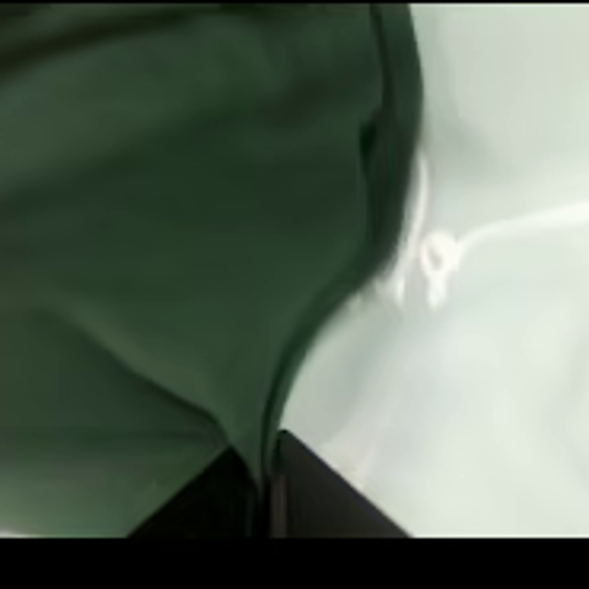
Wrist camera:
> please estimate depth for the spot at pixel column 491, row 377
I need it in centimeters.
24.2 centimeters.
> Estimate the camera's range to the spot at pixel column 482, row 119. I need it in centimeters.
22.1 centimeters.
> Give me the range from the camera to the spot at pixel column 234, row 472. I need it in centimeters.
16.0 centimeters.
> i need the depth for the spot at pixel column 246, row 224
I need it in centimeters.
24.2 centimeters.
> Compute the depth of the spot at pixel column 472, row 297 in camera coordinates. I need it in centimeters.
23.7 centimeters.
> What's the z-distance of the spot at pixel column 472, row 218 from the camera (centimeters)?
23.0 centimeters.
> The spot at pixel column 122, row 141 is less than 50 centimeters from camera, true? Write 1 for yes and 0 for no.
1
